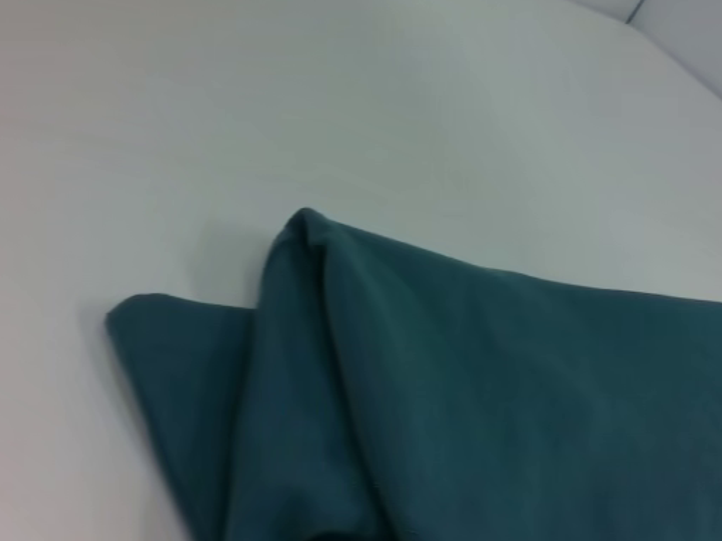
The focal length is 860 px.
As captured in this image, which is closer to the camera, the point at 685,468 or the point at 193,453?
the point at 193,453

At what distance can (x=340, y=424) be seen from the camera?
0.288 metres

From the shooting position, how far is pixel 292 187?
1.389 ft

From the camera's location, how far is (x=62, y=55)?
1.378ft

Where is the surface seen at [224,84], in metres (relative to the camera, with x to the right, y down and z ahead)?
(-0.076, -0.104, 0.481)

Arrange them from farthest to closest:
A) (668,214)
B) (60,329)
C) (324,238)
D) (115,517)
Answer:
(668,214)
(324,238)
(60,329)
(115,517)

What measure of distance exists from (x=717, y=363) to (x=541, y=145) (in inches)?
8.92

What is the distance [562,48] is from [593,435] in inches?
25.69

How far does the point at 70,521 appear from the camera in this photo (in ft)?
0.754

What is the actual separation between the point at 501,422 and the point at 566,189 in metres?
0.290

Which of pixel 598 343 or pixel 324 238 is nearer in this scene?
pixel 324 238

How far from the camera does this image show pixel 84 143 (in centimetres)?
37.0

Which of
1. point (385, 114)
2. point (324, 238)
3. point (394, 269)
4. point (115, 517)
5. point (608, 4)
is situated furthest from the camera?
point (608, 4)

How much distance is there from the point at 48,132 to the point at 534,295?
9.82 inches

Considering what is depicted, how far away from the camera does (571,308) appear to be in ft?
1.510

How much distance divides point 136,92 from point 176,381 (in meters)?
0.197

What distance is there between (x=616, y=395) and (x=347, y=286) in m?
0.156

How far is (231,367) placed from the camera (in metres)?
0.300

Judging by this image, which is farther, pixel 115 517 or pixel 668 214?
pixel 668 214

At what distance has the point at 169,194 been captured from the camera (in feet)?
1.211

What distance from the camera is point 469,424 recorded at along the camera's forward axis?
33.6cm

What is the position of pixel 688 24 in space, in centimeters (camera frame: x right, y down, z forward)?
(43.1, -32.5, 117.4)

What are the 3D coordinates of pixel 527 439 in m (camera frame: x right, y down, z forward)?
(0.066, 0.068, 0.349)
